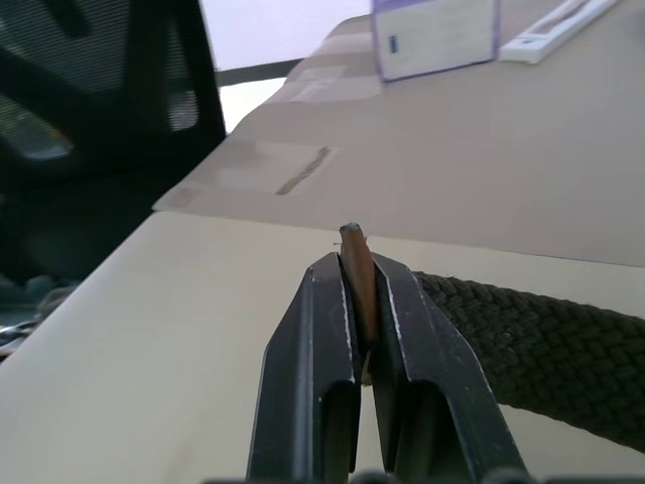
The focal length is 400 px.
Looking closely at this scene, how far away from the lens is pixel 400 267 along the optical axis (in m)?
0.081

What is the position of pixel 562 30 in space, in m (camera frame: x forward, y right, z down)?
(0.317, 0.198, -0.170)

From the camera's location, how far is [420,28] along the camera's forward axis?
313mm

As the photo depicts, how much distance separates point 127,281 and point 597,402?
0.233 meters

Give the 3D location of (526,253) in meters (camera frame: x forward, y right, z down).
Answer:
(0.170, 0.090, 0.006)

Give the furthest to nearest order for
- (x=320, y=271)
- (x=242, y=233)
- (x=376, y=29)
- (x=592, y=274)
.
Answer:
(x=376, y=29), (x=242, y=233), (x=592, y=274), (x=320, y=271)

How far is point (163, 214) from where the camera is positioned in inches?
11.40

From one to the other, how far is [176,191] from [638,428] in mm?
301

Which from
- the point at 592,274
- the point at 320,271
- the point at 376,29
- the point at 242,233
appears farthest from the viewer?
the point at 376,29

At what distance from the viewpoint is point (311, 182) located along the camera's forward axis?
26.5cm

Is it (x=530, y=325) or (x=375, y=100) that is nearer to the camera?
(x=530, y=325)

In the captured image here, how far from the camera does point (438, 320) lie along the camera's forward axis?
68mm

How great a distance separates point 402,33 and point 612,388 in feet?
1.001

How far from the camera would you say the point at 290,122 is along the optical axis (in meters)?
0.349

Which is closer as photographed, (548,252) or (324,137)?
(548,252)

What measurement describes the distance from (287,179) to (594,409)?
220mm

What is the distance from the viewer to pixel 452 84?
315 mm

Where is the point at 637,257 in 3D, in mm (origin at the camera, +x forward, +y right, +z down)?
(148, 121, 7)

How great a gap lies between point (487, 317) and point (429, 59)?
0.947 ft

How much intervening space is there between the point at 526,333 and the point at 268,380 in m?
0.072

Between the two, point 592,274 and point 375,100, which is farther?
point 375,100

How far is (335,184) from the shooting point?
25.5 centimetres

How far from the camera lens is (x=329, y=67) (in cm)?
43.4
